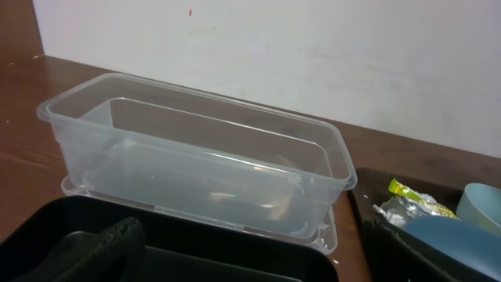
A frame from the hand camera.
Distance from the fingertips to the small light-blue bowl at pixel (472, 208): 39.1 centimetres.
